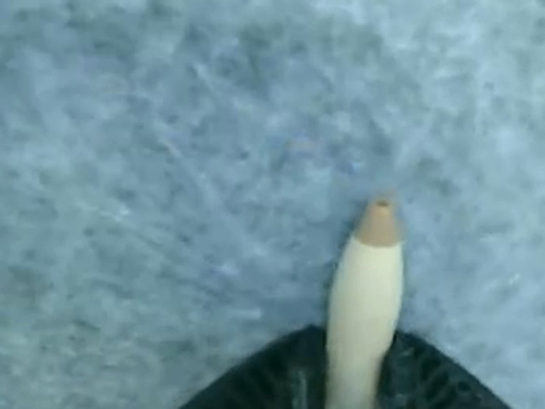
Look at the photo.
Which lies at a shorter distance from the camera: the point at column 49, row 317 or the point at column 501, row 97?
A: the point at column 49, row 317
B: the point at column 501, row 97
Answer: B
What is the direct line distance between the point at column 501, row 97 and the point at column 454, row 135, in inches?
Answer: 0.3 in
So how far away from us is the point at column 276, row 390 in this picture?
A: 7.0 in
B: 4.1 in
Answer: B
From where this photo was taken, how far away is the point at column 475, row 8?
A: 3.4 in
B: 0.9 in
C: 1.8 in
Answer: A
